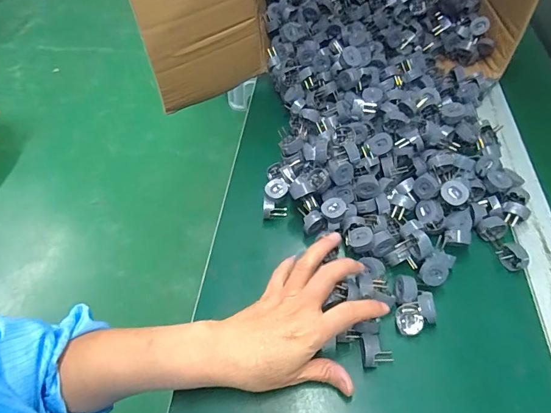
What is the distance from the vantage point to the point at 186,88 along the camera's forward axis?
560 millimetres

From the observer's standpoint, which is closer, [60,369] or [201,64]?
[60,369]

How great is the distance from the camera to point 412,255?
403mm

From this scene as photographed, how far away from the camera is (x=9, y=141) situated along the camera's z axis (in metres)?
1.588

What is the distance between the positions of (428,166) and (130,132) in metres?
1.444

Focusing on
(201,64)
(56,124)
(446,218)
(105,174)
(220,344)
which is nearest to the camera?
(220,344)

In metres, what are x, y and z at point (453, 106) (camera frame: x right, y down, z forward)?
(0.227, -0.127, 0.486)

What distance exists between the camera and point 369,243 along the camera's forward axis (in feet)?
1.350

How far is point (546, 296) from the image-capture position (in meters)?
0.394

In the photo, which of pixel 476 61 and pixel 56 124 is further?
pixel 56 124

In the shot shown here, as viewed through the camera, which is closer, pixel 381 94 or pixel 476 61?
pixel 381 94

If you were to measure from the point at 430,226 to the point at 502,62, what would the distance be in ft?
1.106

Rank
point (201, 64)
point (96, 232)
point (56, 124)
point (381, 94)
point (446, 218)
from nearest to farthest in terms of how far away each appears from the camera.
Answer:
point (446, 218) → point (381, 94) → point (201, 64) → point (96, 232) → point (56, 124)

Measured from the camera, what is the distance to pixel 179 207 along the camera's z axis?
1361 mm

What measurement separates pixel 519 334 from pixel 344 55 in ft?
1.266

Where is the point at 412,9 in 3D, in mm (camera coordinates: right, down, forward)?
(224, -322, 623)

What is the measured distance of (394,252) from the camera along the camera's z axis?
0.409 meters

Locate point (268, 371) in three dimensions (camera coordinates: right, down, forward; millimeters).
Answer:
(-6, 137, 321)

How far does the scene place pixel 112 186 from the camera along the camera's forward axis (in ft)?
4.803

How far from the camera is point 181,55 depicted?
0.517 metres

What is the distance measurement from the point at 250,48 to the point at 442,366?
0.490 m

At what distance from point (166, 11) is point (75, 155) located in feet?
4.309

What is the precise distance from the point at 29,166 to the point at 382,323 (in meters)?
1.618
